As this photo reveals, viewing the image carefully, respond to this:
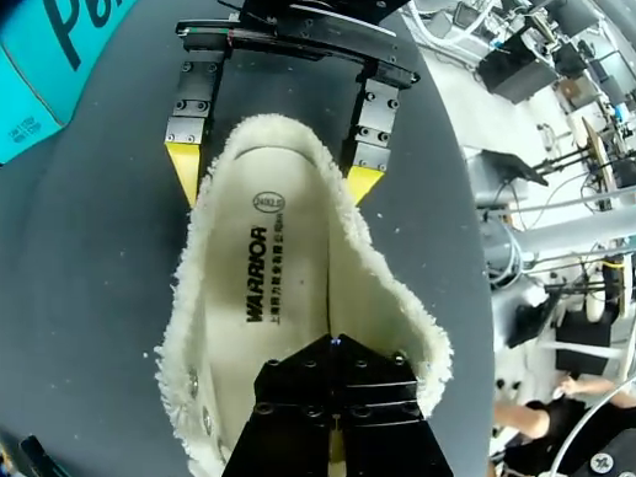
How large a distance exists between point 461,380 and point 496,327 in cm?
78.0

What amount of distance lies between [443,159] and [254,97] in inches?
7.00

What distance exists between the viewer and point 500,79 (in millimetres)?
1281

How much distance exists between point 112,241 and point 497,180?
3.757ft

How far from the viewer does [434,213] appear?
0.670 ft

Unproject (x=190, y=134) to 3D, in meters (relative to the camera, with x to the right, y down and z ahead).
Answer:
(-0.063, -0.050, 0.108)

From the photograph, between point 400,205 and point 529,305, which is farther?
point 529,305

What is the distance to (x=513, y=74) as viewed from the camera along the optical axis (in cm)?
115.4

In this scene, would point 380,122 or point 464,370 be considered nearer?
point 380,122

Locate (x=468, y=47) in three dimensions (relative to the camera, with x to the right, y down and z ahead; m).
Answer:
(1.009, -1.351, 1.211)

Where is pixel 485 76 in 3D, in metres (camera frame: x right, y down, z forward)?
(1.242, -1.253, 1.386)

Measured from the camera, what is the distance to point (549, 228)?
0.609 metres

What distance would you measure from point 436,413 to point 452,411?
0.022 metres

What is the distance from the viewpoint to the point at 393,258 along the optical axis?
0.185 m

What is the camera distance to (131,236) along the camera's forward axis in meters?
0.139

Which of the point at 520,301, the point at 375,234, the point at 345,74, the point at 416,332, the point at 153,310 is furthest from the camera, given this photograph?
the point at 520,301

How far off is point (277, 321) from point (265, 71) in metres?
0.192

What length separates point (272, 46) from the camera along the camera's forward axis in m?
0.110

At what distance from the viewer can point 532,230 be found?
68.4cm

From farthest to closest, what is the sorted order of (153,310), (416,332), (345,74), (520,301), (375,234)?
(520,301) > (345,74) > (375,234) > (153,310) > (416,332)

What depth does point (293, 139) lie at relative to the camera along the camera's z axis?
0.140m

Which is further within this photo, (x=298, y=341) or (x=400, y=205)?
(x=400, y=205)

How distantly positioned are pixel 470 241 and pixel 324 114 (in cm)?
17.2
